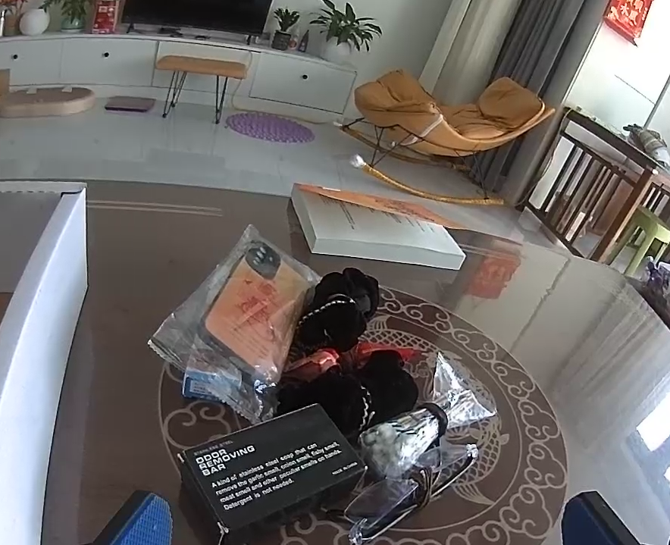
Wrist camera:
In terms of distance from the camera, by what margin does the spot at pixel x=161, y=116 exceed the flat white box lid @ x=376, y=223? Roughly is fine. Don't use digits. One hundred seventy-nine centimetres.
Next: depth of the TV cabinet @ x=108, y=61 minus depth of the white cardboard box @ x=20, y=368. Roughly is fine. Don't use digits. Two hundred seventeen centimetres.
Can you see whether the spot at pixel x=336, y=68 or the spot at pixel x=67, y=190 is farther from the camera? The spot at pixel x=336, y=68.
